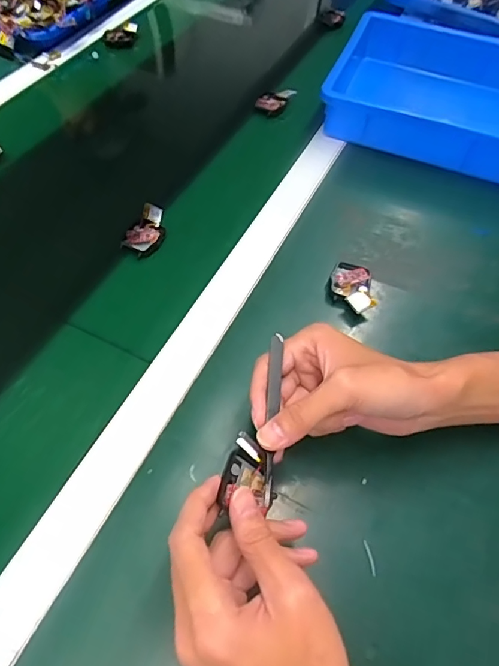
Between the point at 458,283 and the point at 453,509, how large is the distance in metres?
0.229

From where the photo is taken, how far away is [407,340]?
1.468 feet

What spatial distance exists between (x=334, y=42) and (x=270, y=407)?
75.9 cm

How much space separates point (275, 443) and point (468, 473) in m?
0.170

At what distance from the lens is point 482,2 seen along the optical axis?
2.583 feet

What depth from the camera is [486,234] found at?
53.0cm

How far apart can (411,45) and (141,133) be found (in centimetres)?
76.9

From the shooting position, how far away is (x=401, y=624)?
317 mm

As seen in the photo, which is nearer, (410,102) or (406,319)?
(406,319)

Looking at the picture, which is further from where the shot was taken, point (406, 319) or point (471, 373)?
point (406, 319)

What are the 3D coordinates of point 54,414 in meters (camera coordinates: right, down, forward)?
(-0.164, 0.067, 0.378)

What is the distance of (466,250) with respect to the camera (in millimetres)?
511

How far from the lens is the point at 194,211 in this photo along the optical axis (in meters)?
0.515

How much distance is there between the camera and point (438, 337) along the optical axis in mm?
449

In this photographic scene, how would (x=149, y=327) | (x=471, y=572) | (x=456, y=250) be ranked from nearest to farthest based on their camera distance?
1. (x=471, y=572)
2. (x=149, y=327)
3. (x=456, y=250)

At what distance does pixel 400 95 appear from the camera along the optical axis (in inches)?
28.53

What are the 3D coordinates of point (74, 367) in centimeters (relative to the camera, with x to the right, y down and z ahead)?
(-15.6, 3.0, 40.1)

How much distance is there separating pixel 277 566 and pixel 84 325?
0.276 m

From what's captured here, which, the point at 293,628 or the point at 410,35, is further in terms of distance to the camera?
the point at 410,35

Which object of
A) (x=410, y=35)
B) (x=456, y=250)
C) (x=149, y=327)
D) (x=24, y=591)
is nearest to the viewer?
(x=24, y=591)

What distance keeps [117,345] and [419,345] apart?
28.0cm

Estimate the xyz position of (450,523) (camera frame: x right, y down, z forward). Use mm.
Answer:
(145, 139, 354)

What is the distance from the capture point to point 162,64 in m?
2.304
